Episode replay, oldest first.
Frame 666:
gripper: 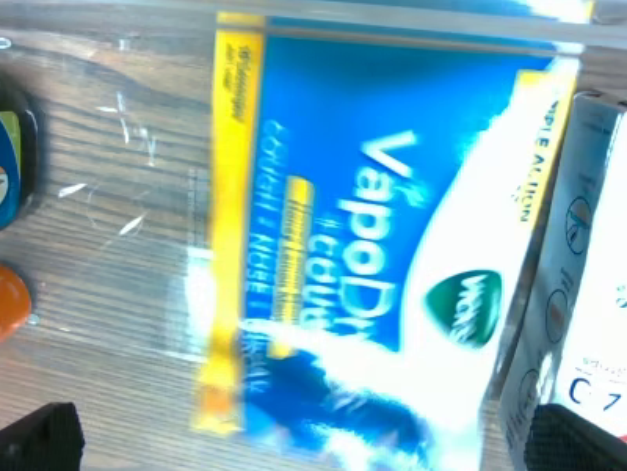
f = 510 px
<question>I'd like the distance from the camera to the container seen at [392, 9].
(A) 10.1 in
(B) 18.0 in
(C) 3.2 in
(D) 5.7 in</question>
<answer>D</answer>
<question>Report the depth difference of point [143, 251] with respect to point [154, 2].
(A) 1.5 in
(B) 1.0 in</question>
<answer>B</answer>
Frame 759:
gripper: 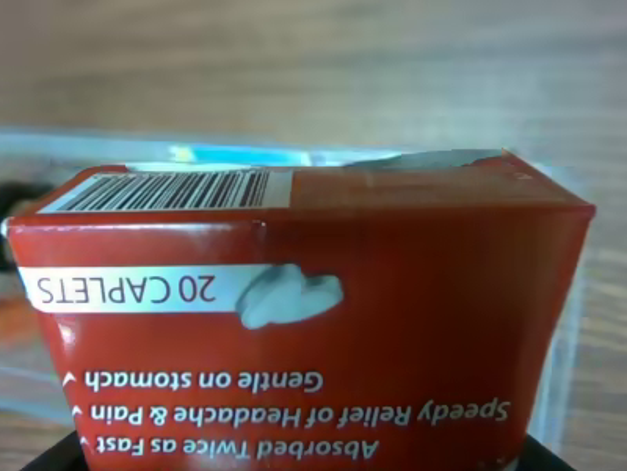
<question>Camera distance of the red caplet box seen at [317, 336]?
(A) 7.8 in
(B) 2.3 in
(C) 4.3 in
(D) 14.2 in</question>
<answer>B</answer>
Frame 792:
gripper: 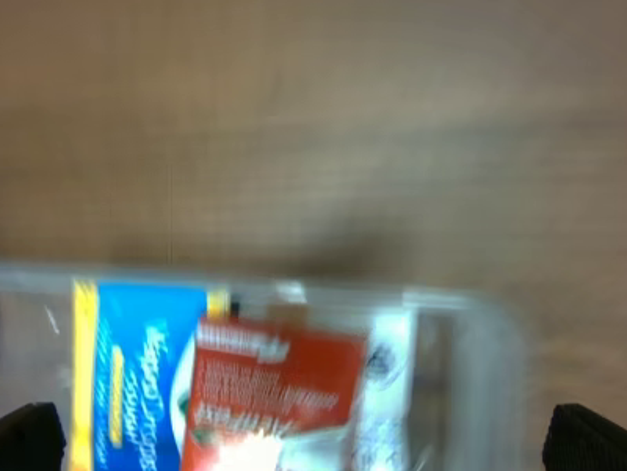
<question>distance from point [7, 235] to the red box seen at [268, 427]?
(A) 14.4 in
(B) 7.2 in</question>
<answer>B</answer>
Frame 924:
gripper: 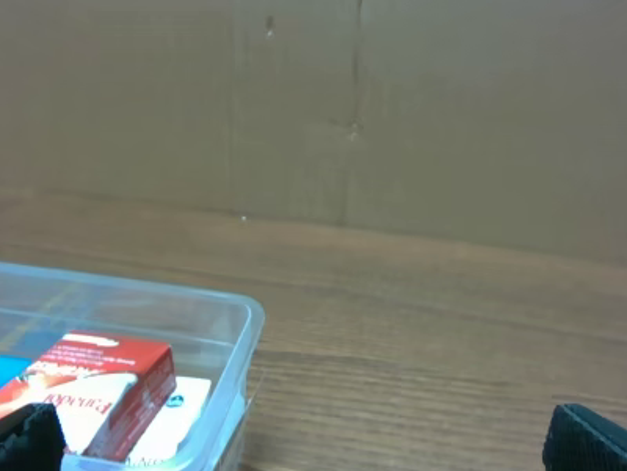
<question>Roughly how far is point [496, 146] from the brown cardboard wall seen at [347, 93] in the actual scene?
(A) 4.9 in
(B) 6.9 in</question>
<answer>B</answer>
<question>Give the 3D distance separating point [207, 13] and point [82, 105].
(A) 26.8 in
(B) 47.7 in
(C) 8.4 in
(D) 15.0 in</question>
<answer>C</answer>
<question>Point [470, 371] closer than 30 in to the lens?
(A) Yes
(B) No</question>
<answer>A</answer>
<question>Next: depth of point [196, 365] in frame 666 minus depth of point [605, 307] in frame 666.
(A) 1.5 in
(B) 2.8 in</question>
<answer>B</answer>
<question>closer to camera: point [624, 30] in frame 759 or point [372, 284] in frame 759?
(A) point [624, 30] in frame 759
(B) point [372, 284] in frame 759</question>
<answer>B</answer>
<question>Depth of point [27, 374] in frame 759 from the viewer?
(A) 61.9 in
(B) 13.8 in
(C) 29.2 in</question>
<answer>B</answer>
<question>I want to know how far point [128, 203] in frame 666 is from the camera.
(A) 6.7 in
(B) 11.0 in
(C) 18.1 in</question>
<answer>A</answer>
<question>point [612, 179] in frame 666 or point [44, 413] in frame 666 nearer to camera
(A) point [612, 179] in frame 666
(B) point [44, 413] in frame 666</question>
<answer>B</answer>
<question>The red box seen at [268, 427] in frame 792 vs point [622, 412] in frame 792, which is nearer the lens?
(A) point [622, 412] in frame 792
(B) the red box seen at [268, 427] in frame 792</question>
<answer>B</answer>
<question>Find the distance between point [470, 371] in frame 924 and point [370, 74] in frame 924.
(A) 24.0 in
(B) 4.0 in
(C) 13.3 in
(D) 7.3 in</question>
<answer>C</answer>
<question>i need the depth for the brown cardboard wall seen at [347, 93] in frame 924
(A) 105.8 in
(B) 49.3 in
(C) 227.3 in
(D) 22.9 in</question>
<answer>D</answer>
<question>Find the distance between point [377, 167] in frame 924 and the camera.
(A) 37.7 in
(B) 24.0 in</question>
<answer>B</answer>
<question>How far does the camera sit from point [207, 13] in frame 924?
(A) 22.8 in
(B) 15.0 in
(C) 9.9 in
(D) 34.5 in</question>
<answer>A</answer>
